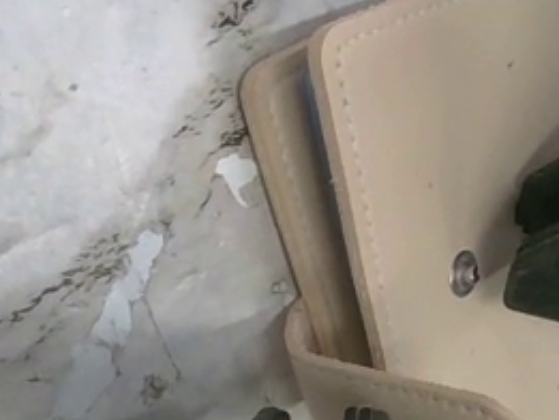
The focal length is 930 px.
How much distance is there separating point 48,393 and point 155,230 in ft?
0.098

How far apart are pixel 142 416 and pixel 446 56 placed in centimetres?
8.0

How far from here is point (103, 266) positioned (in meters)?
0.144

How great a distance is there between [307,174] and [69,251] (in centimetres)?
4.3

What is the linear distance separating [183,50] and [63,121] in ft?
0.074

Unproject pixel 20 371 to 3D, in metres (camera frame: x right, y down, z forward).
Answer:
(-0.038, 0.024, 0.138)

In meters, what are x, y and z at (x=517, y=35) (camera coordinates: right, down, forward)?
(0.045, -0.033, 0.175)

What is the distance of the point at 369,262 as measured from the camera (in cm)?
15.6

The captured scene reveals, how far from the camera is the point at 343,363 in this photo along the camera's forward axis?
153 mm

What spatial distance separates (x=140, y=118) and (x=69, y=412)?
46 mm

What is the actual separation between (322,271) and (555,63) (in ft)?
0.212

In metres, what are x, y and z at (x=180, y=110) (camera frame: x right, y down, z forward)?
(-0.015, -0.015, 0.149)

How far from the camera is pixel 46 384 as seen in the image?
0.141 meters

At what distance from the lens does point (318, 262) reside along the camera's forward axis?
165 mm

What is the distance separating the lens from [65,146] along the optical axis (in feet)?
0.454

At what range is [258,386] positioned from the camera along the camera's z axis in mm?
167

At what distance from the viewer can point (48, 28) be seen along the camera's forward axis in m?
0.134

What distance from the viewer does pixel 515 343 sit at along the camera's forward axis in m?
0.184
